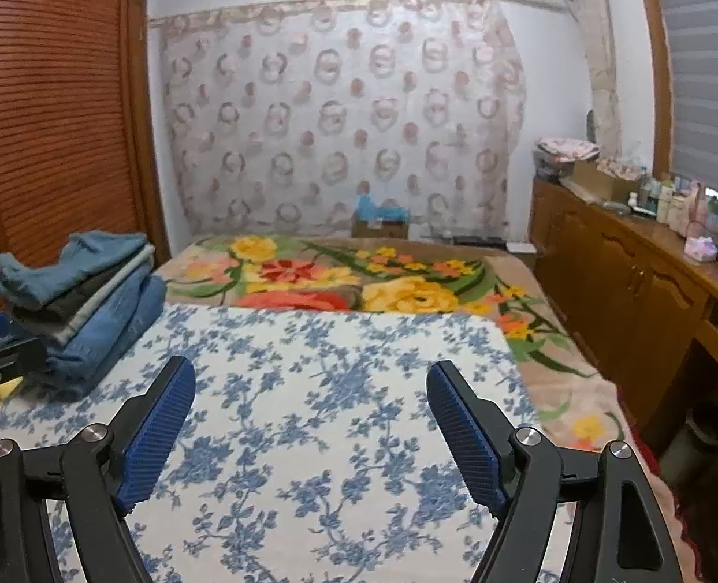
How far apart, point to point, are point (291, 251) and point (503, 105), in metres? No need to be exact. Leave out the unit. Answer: 1.50
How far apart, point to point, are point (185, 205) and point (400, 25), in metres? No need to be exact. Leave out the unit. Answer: 1.81
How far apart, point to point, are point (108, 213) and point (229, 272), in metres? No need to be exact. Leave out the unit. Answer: 0.51
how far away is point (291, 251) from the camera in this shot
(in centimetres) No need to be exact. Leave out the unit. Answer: 145
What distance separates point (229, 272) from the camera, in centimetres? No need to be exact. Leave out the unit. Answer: 126
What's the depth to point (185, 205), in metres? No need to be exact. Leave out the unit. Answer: 2.16
